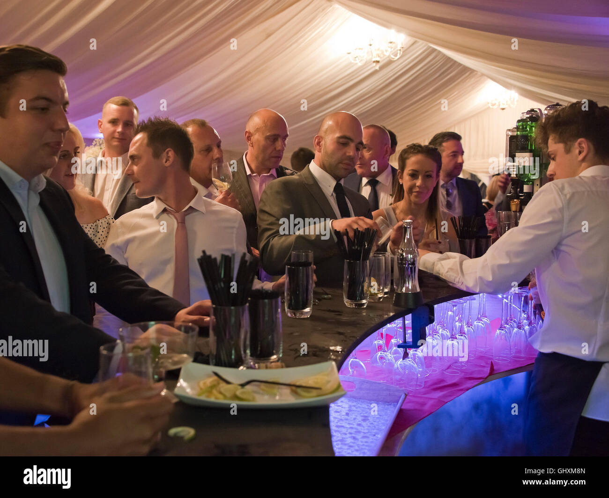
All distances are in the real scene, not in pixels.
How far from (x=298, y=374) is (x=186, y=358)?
32cm

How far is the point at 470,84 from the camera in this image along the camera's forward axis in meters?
14.4

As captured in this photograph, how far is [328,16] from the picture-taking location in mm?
8727

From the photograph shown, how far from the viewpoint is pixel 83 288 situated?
2.12 metres

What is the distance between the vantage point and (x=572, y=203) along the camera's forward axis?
2406 millimetres

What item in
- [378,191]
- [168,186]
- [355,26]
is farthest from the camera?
[355,26]

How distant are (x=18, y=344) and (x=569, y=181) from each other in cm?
218

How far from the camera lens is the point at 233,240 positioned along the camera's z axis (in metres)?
3.01

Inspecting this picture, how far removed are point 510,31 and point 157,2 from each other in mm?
3749

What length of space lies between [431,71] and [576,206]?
10393mm

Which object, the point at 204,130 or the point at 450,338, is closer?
the point at 450,338

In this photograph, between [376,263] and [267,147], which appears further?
[267,147]

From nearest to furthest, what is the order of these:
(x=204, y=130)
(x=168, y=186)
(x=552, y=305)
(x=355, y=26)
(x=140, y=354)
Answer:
(x=140, y=354) < (x=552, y=305) < (x=168, y=186) < (x=204, y=130) < (x=355, y=26)

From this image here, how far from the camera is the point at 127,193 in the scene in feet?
13.8

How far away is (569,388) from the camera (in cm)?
231

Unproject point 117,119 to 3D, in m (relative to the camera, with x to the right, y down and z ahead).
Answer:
(-1.55, -1.08, 4.73)

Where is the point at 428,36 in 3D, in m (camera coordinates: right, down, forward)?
(1.51, -2.59, 6.96)

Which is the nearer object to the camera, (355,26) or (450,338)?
(450,338)

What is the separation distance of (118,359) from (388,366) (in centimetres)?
167

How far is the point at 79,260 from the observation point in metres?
2.11

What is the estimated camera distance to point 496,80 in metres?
10.4

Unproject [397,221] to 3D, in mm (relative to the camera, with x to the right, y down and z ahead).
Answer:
(673, -202, 4141)

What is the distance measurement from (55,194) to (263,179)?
2.49 metres
